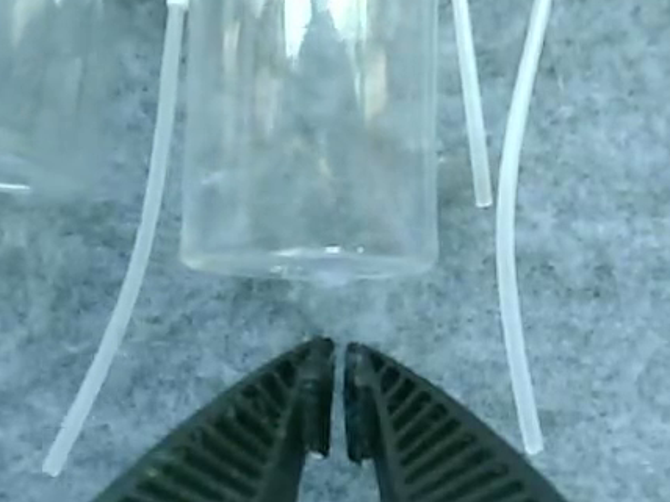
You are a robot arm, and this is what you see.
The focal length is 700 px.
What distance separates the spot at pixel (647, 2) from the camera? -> 13.5 cm
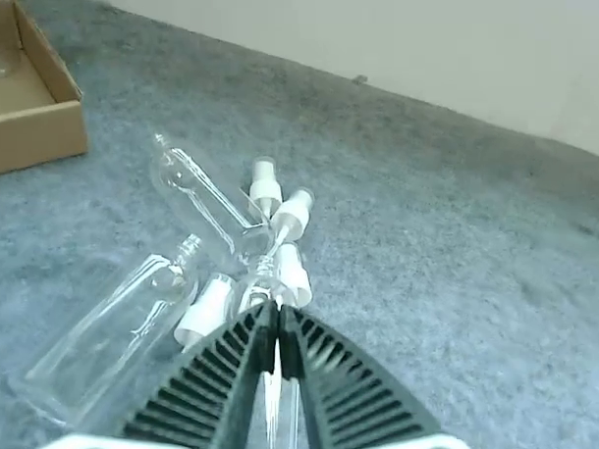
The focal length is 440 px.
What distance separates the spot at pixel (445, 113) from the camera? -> 44.2 cm
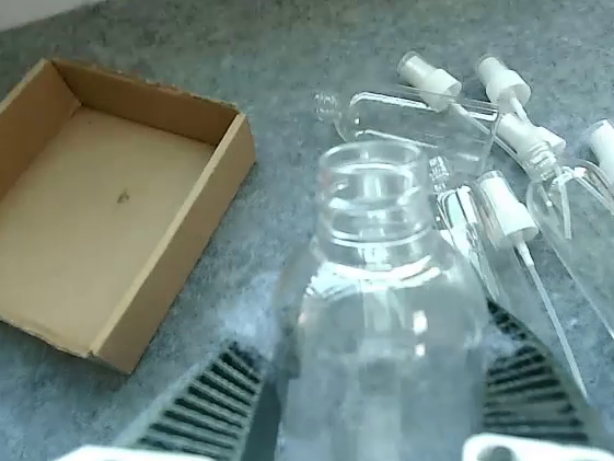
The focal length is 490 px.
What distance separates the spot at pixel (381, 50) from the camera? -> 35.6 cm
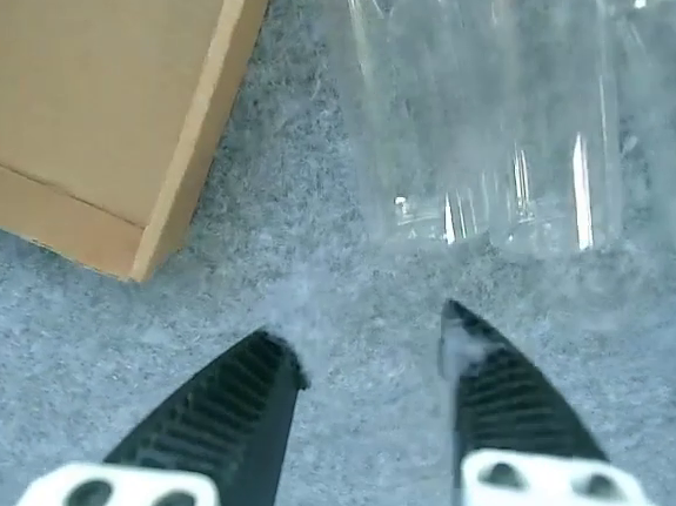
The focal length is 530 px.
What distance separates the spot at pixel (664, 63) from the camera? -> 18.2 cm
